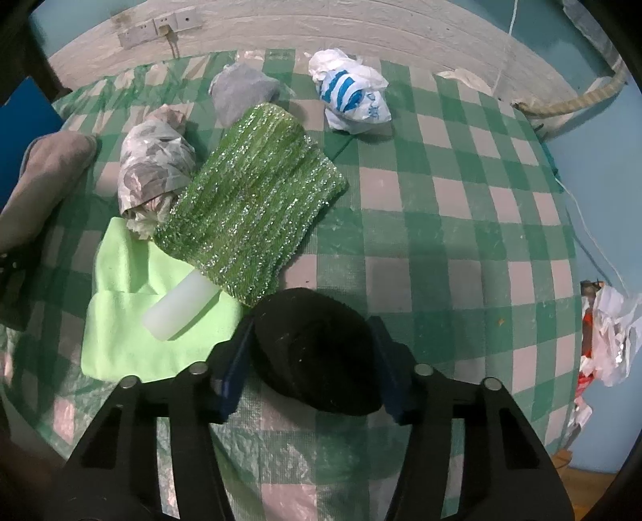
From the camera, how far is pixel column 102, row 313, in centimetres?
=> 11.1cm
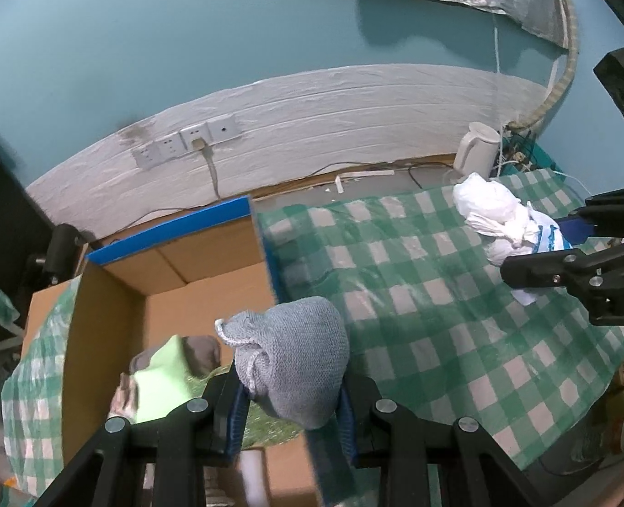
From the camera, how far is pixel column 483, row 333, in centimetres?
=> 28.6cm
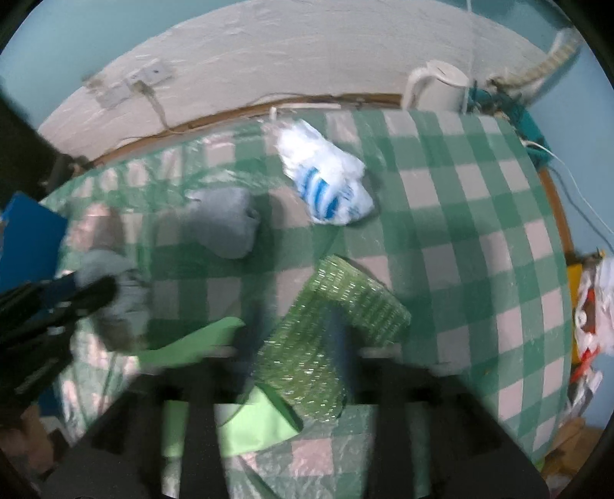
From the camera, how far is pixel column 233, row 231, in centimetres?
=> 15.4cm
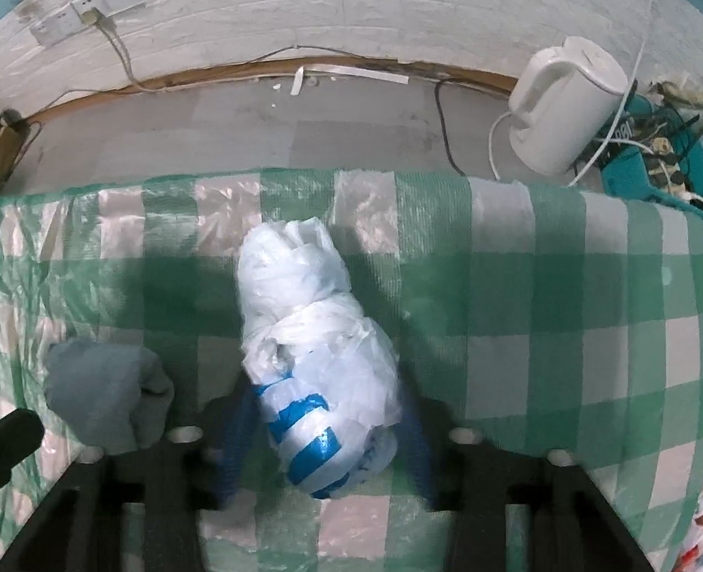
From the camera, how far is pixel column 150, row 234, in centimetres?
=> 13.6cm
